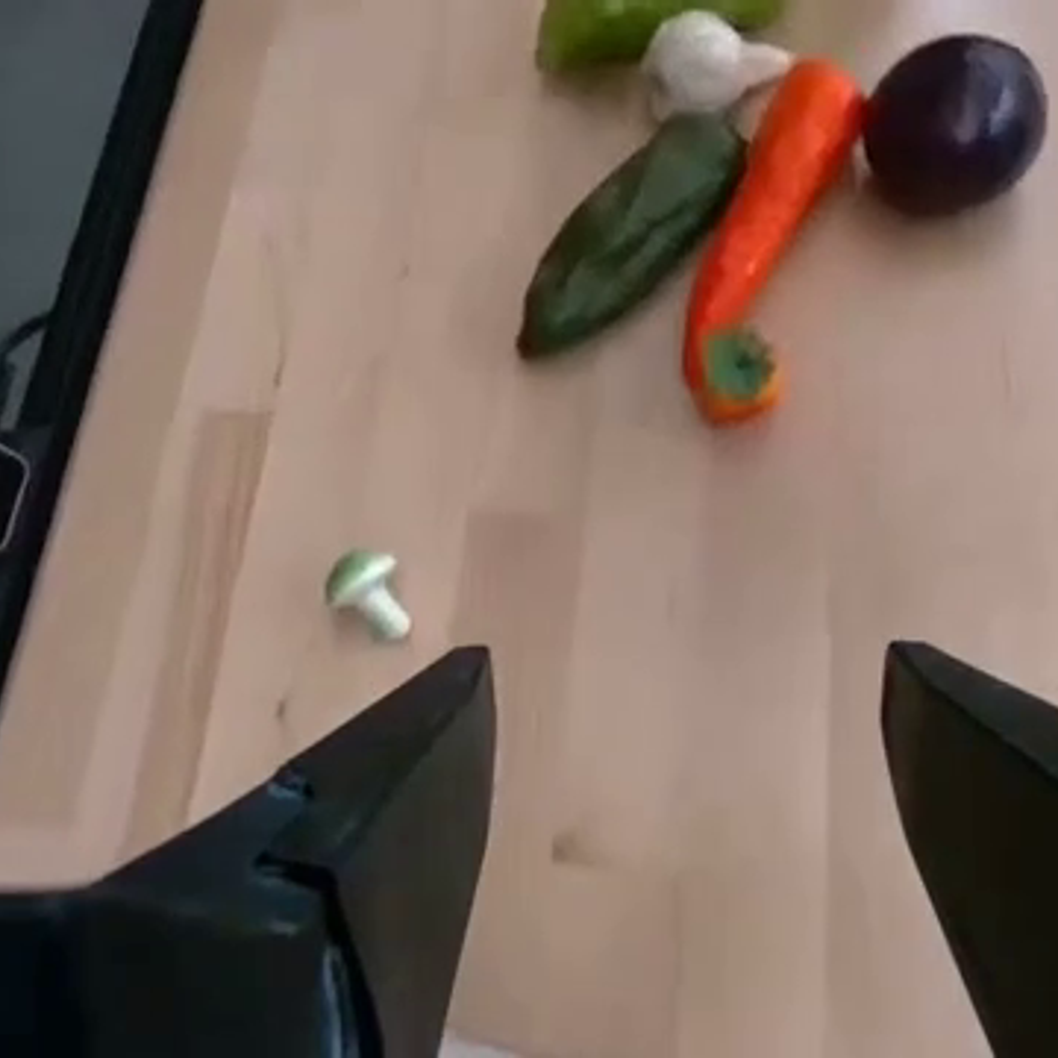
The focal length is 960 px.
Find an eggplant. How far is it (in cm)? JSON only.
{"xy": [959, 101], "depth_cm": 36.1}
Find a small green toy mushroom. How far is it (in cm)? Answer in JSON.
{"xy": [357, 592], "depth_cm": 36.0}
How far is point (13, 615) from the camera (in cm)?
40.2
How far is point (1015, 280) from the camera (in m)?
0.387
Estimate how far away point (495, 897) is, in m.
0.336
